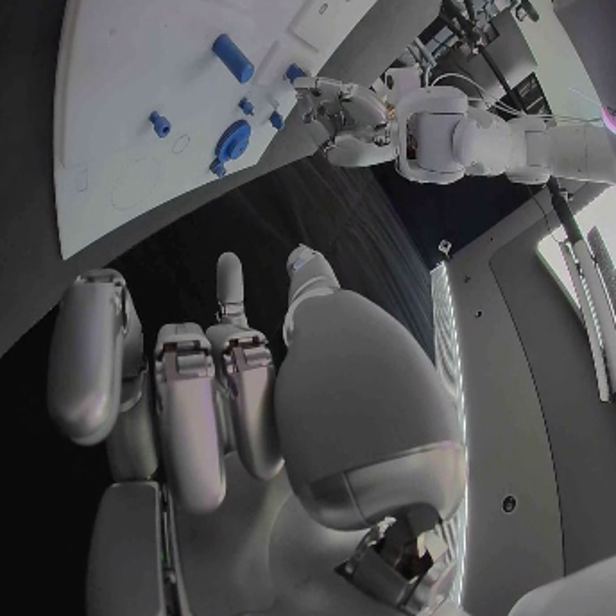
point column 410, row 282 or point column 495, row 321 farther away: point column 410, row 282
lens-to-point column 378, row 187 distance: 9 feet
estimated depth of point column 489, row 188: 8 feet
